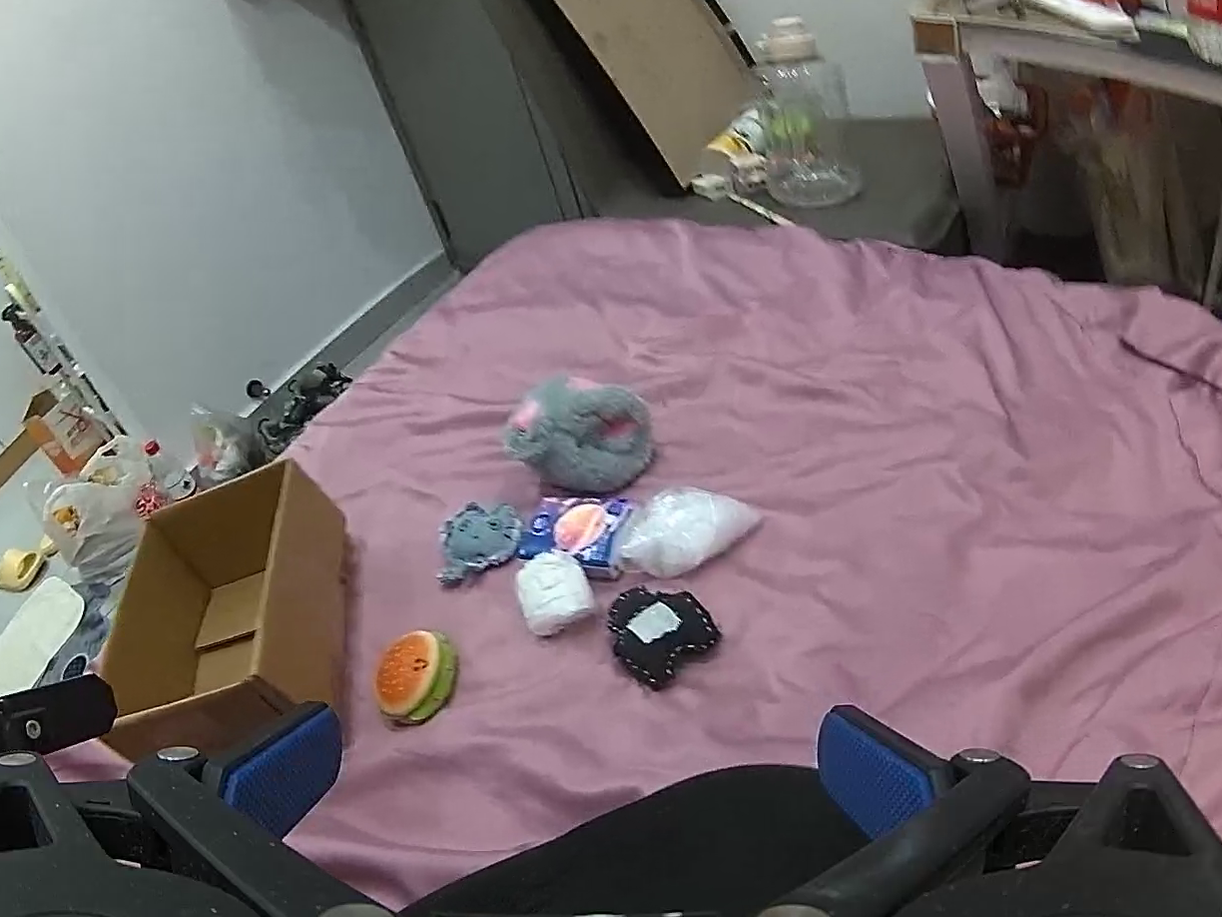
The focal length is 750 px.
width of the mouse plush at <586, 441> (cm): 10
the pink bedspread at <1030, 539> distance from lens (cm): 38
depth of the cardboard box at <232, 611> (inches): 22
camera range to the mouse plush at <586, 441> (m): 0.50
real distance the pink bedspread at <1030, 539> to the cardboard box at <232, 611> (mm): 575
